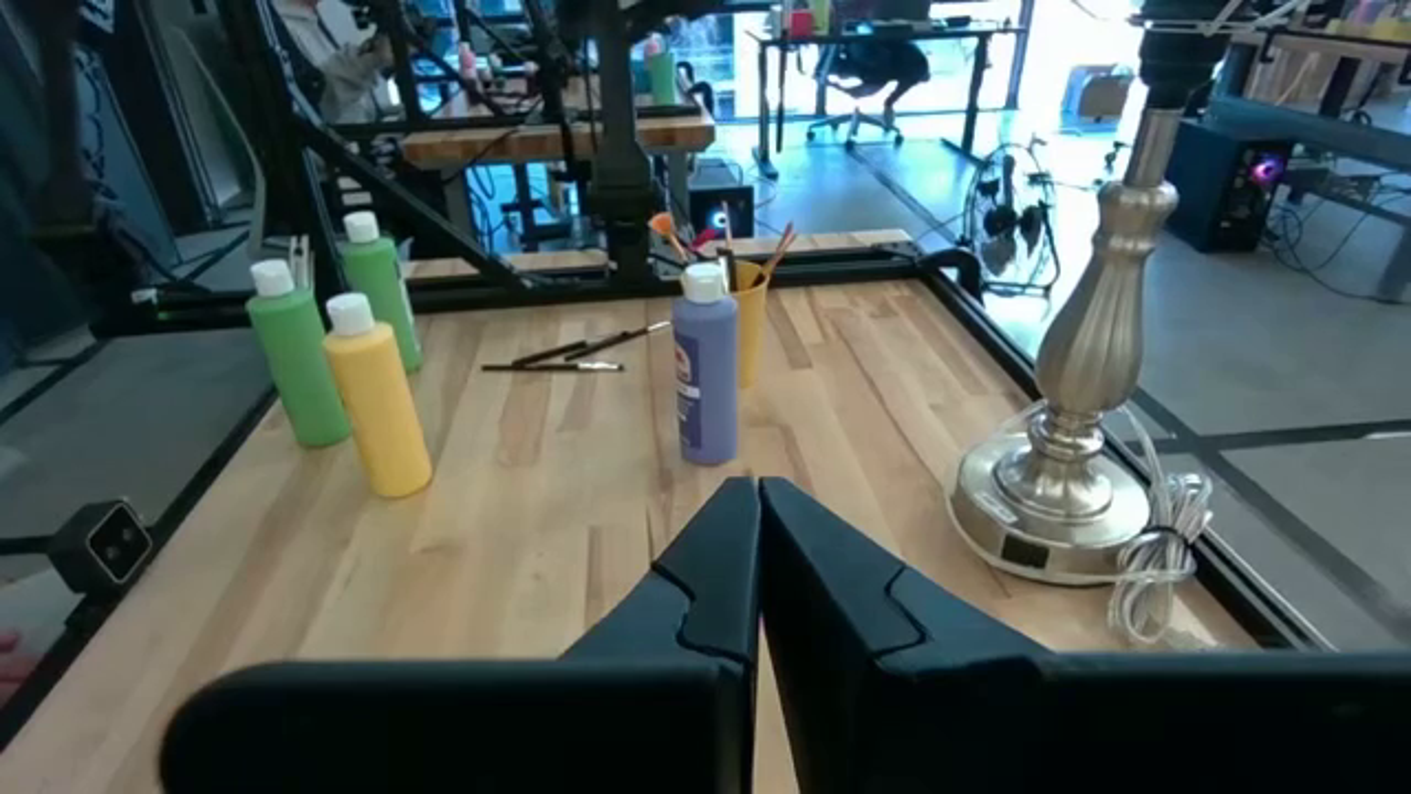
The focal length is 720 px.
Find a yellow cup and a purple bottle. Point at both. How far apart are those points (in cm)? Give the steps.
Yellow cup: at (757, 327), depth ~ 66.0 cm
Purple bottle: at (702, 312), depth ~ 52.7 cm
Offset in the image plane ~ 5.1 cm
Depth offset = 66.0 - 52.7 = 13.3 cm
Straight-line distance = sqrt(offset in the image plane**2 + depth offset**2) = sqrt(5.1**2 + 13.3**2) = 14.2 cm
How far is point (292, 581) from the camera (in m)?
0.495
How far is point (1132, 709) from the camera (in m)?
0.034
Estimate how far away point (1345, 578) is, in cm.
151.9
